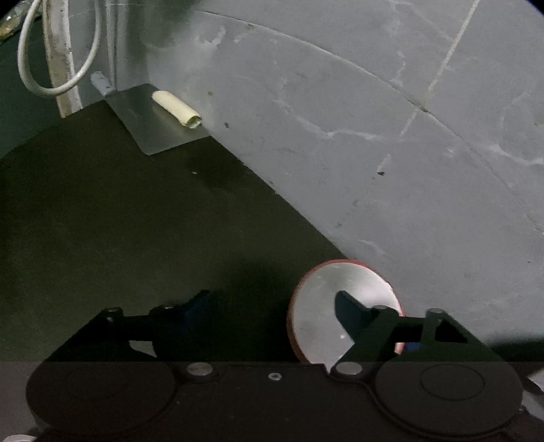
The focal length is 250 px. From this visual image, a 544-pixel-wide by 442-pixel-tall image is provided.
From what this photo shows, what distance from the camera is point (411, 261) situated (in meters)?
0.183

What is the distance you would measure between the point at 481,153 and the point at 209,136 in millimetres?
268

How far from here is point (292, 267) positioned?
211mm

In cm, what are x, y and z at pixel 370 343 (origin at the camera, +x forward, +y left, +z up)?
(7.5, -3.1, -3.6)

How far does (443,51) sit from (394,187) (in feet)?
0.326

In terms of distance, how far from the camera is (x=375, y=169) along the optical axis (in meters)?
0.164

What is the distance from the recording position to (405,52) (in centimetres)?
10.1

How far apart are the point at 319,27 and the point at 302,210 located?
166 mm

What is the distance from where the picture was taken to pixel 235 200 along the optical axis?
0.767 ft

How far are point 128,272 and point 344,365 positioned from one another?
17.7 cm

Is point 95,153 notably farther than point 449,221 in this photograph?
Yes

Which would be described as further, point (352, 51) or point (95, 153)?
point (95, 153)

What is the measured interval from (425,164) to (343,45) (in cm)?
9.2

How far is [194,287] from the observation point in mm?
183

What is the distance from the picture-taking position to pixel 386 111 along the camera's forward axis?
134mm

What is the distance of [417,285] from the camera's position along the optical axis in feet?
0.621

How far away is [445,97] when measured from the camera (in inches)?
4.01

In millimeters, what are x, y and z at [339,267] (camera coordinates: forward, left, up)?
(179, -46, -23)

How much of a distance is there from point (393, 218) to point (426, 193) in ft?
0.116

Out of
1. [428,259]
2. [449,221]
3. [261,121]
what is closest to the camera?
[449,221]

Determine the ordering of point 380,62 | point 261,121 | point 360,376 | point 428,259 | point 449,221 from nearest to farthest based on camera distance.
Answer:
point 360,376 < point 380,62 < point 449,221 < point 428,259 < point 261,121

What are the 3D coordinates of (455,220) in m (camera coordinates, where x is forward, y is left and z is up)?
(0.138, -0.119, 0.010)
